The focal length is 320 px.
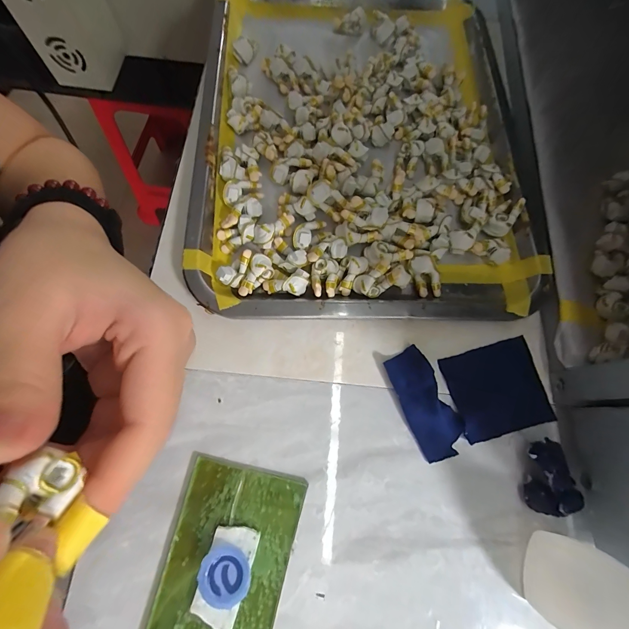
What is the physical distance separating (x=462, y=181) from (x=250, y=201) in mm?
166

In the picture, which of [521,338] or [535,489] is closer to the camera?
[535,489]

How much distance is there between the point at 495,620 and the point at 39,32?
75.7 cm

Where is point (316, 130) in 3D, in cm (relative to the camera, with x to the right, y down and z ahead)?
(0.1, -15.1, 26.1)

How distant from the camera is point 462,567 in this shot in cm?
19.4

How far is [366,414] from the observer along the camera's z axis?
0.709 feet

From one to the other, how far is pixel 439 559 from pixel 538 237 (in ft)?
0.76

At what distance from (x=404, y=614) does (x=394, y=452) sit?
0.272 feet

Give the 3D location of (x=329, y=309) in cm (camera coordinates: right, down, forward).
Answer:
(1.0, -0.4, 21.6)

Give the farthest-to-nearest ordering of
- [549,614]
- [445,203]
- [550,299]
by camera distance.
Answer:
[445,203] > [550,299] > [549,614]

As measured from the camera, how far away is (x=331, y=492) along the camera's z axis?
0.20 meters

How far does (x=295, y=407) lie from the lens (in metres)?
0.21

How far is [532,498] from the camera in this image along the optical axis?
0.20m

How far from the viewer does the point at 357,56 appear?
0.29 m

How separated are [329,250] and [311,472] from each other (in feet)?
0.49

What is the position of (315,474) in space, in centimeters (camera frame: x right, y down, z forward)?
(0.0, 9.9, 20.2)

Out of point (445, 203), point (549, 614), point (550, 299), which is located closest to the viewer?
point (549, 614)

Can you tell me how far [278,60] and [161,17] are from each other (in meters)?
0.34

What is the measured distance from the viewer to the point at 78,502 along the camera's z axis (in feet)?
0.28

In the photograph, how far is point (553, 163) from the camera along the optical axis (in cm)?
26.4

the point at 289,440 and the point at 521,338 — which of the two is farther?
the point at 521,338

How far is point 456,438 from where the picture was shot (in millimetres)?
214

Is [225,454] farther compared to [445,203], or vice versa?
[445,203]
